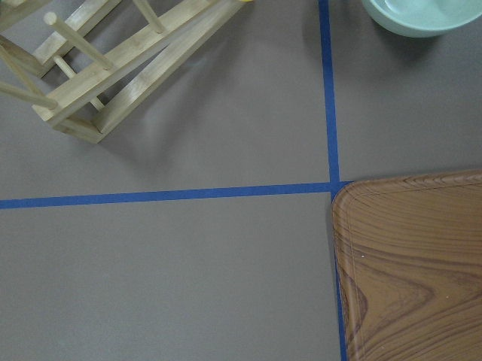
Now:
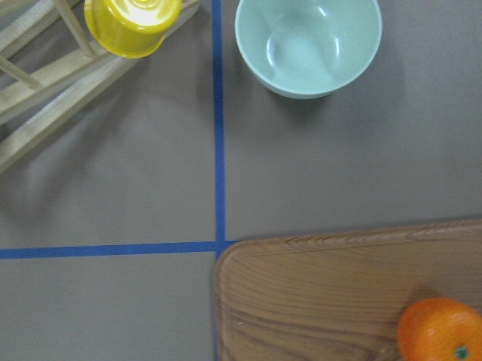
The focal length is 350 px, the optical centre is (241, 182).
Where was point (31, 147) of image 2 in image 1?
[145, 96]
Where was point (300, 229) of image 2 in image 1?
[415, 167]
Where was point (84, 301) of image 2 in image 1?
[207, 241]
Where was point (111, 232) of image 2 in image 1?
[228, 176]
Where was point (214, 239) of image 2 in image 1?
[328, 180]
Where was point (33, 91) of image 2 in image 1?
[161, 36]
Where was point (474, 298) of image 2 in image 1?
out of view
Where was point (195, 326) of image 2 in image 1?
[314, 261]
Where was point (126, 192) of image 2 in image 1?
[240, 137]
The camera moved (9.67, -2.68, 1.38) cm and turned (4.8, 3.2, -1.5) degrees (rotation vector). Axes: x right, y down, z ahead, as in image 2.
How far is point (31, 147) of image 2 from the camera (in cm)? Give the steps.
Same point in image 1: (145, 96)
Lens distortion: small
With the camera's turn undone = (145, 96) rotated by (-4.8, -3.2, 1.5) degrees = (127, 123)
Parallax in x = 127 - 31 = 96 px
Pixels from centre = 127 - 241 = -114 px
Depth = (focal length * move right - pixels from centre * move ahead) / parallax = (350 * 9.67 - (-114) * 1.38) / 96 = (3384.5 - (-157.32)) / 96 = 3541.82 / 96 = 36.9 cm
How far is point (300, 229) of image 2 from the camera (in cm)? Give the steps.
Same point in image 1: (415, 167)
Lens distortion: small
With the camera's turn undone = (415, 167) rotated by (-4.8, -3.2, 1.5) degrees = (391, 201)
Parallax in x = 391 - 300 = 91 px
Pixels from centre = 391 - 241 = 150 px
Depth = (focal length * move right - pixels from centre * move ahead) / parallax = (350 * 9.67 - 150 * 1.38) / 91 = (3384.5 - 207) / 91 = 3177.5 / 91 = 34.9 cm
